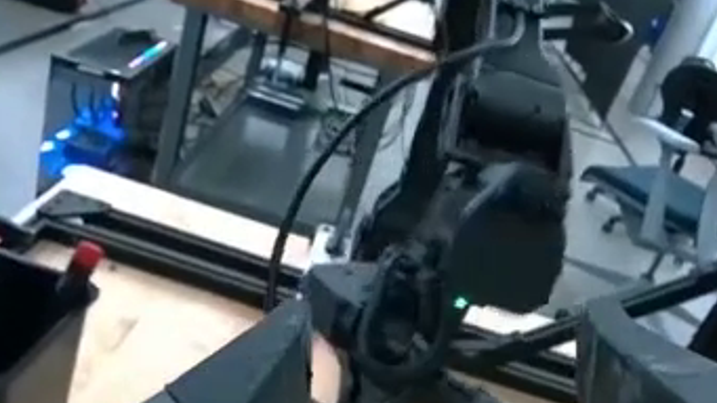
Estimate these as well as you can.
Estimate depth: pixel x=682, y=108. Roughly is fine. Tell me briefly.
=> The range from the camera to pixel x=682, y=108 is 3.35 m.
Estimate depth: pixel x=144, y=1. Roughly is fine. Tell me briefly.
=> The range from the camera to pixel x=144, y=1 is 4.57 m.
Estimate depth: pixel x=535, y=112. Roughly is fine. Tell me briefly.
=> The range from the camera to pixel x=535, y=112 is 0.42 m.
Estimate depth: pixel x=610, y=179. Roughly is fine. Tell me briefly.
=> The range from the camera to pixel x=610, y=179 is 2.51 m.
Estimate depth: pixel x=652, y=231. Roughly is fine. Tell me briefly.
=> The range from the camera to pixel x=652, y=231 is 2.24 m.
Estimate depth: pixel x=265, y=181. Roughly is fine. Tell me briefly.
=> The range from the camera to pixel x=265, y=181 is 2.65 m.
